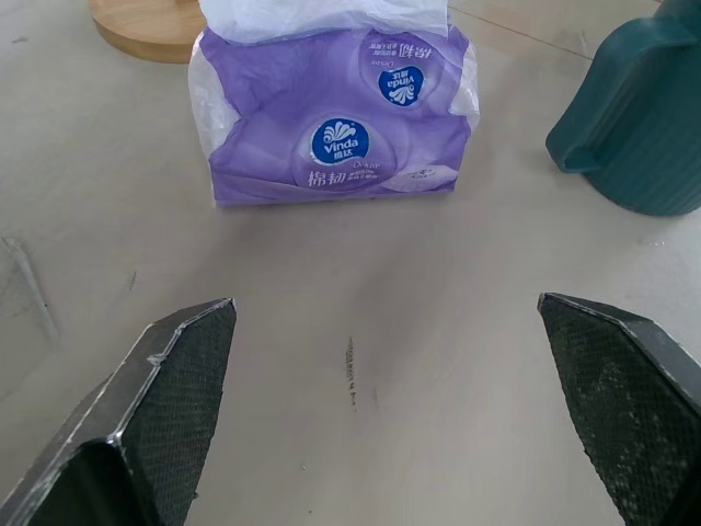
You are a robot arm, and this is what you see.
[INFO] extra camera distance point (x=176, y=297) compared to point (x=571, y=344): 9.6 centimetres
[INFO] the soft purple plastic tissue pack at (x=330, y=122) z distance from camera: 18.6 centimetres
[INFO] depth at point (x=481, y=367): 17.2 centimetres
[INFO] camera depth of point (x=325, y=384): 16.6 centimetres
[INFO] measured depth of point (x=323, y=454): 15.1 centimetres
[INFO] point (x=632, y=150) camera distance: 20.7 centimetres
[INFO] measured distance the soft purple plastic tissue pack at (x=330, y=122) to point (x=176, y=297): 10.0 centimetres
